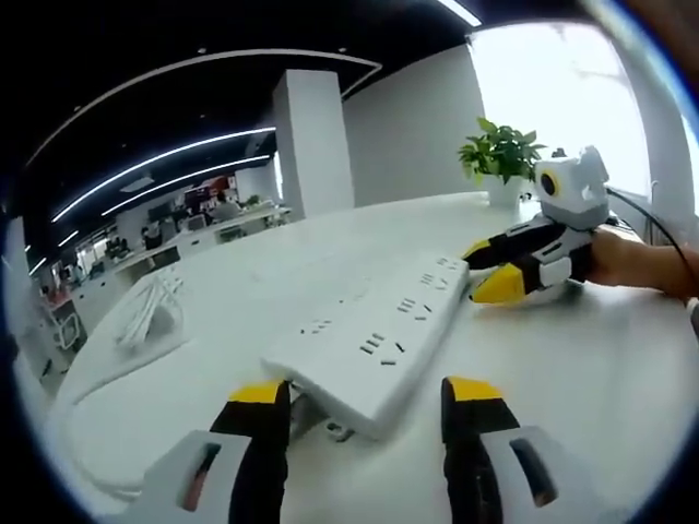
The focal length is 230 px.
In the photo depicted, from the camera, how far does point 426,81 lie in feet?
6.284

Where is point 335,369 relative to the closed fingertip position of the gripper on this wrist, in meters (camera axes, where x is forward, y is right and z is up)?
(-0.012, -0.010, 0.001)

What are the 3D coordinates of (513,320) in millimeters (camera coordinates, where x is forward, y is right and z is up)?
(166, 133, -40)

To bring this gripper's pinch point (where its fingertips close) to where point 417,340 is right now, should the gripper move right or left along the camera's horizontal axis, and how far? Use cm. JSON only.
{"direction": "right", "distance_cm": 3.7}

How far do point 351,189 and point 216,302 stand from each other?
2868 millimetres

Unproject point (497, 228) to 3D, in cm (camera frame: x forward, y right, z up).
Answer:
(45.3, 31.1, 10.3)

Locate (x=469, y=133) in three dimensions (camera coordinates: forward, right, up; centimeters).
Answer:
(188.1, 112.5, 145.8)

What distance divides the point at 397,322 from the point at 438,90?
2.854 metres

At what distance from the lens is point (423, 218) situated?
0.632 meters

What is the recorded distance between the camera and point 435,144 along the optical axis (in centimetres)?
225.9

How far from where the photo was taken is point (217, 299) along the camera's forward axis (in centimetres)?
30.0

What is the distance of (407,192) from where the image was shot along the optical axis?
9.447 feet

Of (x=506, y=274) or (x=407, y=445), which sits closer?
(x=407, y=445)

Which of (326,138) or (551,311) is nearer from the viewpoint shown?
(551,311)

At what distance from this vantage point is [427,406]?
0.368 ft

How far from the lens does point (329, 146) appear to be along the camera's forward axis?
2563 millimetres

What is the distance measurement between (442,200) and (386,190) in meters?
2.323

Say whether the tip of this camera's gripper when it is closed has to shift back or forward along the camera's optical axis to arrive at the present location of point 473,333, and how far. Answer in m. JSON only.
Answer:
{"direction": "forward", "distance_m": 0.040}

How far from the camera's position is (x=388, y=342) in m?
0.131

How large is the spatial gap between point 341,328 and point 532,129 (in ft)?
7.836

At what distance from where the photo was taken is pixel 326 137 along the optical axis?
2499 mm

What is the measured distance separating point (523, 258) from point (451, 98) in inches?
104.03

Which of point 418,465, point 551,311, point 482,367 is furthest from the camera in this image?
point 551,311

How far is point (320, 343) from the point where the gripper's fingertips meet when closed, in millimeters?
24

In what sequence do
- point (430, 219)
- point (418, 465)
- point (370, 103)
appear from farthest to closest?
point (370, 103) → point (430, 219) → point (418, 465)

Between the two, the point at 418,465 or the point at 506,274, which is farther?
the point at 506,274

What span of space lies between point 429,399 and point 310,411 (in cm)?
7.1
